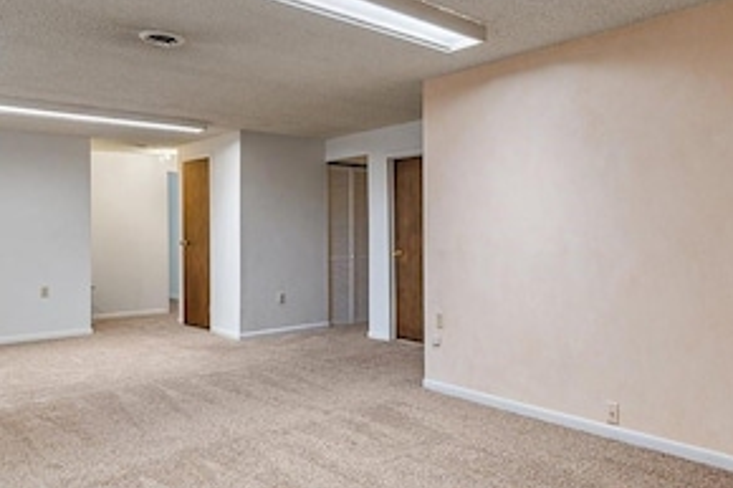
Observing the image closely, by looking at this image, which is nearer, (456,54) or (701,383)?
(701,383)

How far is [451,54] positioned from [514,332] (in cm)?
183

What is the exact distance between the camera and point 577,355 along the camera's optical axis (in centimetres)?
373

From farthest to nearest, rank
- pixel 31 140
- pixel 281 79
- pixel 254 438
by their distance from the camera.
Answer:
pixel 31 140
pixel 281 79
pixel 254 438

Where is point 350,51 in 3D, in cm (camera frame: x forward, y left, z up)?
(407, 7, 119)

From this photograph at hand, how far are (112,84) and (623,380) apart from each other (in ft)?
13.6

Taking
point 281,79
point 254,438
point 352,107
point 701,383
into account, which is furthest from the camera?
point 352,107

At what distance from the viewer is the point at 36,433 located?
4.05 meters

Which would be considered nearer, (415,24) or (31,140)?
(415,24)

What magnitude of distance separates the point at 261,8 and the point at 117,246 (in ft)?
22.6

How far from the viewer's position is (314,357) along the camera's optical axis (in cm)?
615

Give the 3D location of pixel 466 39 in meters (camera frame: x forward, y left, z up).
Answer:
(3.61, -0.59, 1.15)

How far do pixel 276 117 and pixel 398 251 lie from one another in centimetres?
187

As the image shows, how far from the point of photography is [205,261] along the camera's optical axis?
26.6 ft

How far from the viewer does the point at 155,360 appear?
6263 millimetres

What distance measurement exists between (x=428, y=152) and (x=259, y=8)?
6.10 ft

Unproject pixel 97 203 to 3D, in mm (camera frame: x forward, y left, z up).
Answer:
(9335, 3562, 543)

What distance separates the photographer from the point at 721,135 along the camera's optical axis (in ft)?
9.90

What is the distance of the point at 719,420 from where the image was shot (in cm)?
303

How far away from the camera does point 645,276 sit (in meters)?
3.37

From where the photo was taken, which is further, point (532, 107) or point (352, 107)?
point (352, 107)

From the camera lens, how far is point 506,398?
4171mm

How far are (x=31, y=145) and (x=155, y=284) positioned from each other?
2.78 m
